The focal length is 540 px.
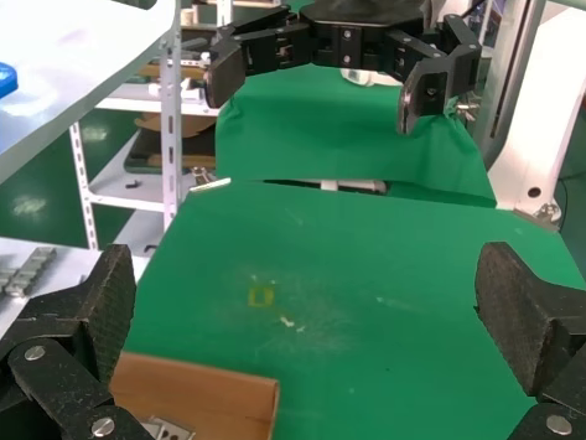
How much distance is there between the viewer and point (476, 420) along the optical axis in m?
0.56

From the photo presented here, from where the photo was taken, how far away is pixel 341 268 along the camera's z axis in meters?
0.74

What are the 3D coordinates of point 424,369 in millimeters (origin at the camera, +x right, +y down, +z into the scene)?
(146, 168, 608)

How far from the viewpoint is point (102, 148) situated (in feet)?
8.74

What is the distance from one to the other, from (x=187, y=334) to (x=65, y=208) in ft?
5.77

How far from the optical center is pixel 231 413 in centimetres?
52.9

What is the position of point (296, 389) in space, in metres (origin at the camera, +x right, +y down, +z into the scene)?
(0.003, 0.179, 0.567)

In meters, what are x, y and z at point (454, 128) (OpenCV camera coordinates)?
(0.397, -0.228, 1.361)

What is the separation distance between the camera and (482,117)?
1.93 meters

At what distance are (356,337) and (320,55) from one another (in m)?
0.39

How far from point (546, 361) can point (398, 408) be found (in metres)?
0.47

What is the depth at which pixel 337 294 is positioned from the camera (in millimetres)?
699

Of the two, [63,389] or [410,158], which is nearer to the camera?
[63,389]

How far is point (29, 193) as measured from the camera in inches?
88.12

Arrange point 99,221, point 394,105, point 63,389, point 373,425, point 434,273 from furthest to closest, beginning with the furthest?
point 99,221
point 394,105
point 434,273
point 373,425
point 63,389

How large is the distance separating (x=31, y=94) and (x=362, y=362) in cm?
43.7

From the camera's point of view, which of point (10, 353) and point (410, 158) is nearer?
point (10, 353)

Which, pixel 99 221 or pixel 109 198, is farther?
pixel 99 221

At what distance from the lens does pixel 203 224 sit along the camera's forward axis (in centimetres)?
80.3

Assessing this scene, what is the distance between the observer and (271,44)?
322 mm

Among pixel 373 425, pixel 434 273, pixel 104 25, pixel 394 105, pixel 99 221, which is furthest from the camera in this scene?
pixel 99 221

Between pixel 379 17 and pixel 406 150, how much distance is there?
1.09 metres

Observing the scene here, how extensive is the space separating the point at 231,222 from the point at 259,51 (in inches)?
20.08
